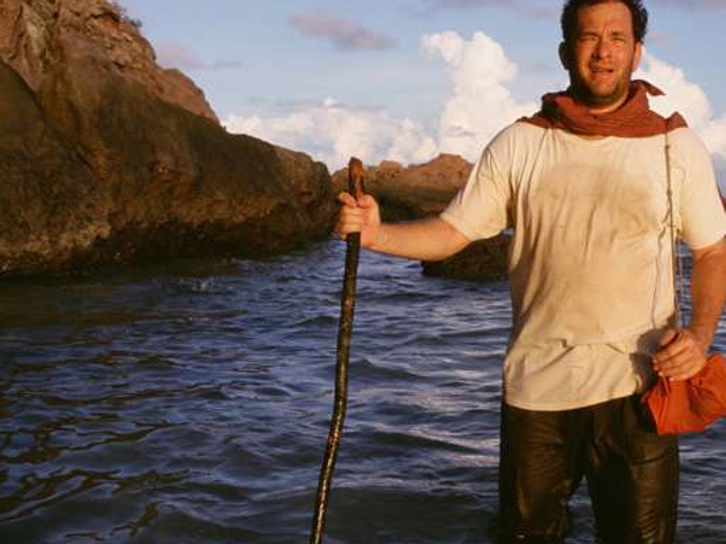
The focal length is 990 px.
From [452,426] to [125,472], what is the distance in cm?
240

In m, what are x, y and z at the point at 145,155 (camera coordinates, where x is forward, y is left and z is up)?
(15.73, 3.46, 1.85)

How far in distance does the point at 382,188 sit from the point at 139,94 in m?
28.2

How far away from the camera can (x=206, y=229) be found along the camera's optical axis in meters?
17.2

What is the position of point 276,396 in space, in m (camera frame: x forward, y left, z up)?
(7.70, 0.68, -0.98)

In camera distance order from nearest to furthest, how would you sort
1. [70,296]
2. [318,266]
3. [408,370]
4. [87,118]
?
[408,370] → [70,296] → [87,118] → [318,266]

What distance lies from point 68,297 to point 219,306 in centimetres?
186

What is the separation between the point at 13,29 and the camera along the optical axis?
72.4 feet

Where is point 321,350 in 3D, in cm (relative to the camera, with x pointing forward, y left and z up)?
(988, 41, -78)

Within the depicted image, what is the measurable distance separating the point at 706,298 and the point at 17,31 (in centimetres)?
2130

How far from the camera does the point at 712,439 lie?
6.61m

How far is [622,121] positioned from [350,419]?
387cm

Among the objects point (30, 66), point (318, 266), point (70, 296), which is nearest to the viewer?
point (70, 296)

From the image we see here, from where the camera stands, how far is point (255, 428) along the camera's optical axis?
21.9 ft

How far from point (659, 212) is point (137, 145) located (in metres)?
12.9

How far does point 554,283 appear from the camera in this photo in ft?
13.0

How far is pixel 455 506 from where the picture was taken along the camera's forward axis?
5332 millimetres

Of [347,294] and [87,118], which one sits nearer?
[347,294]

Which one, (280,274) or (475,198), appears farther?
(280,274)

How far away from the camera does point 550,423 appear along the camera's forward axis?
3970mm

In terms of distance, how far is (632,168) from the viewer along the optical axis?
381 centimetres

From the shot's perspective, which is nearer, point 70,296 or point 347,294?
point 347,294

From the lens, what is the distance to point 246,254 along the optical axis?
18.9m
